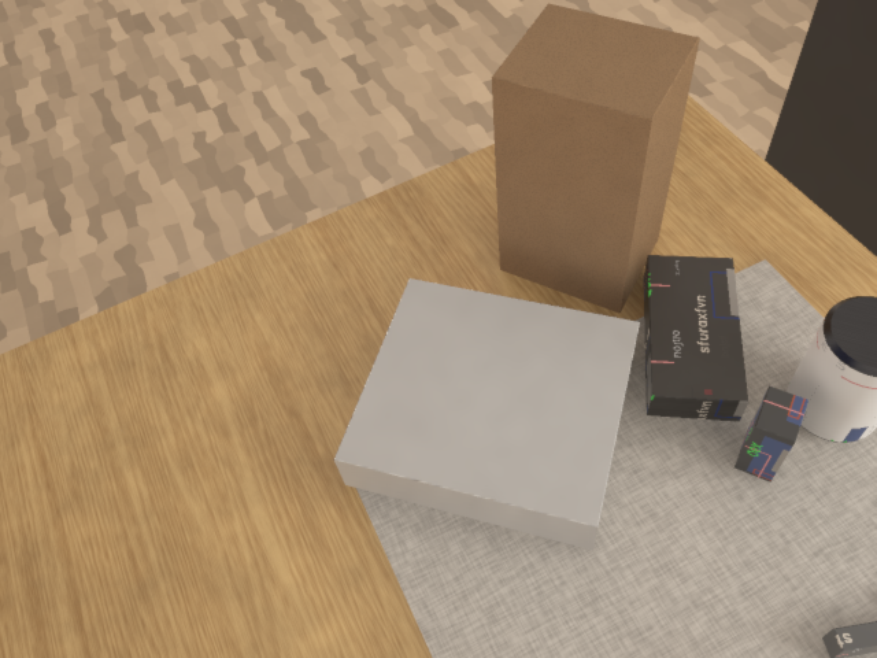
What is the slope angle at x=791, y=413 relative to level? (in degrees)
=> 0
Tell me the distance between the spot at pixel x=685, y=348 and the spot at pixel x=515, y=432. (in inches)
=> 6.8
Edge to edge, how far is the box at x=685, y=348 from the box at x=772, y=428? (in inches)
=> 0.3
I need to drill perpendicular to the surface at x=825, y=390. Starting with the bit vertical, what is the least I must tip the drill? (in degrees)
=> 90
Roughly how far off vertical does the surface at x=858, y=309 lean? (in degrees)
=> 90
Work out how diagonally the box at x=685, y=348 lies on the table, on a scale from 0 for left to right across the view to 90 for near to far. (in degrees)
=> 83
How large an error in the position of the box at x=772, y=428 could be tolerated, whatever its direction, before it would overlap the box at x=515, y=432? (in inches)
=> 3.8
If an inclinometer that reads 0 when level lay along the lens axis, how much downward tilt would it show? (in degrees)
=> 55
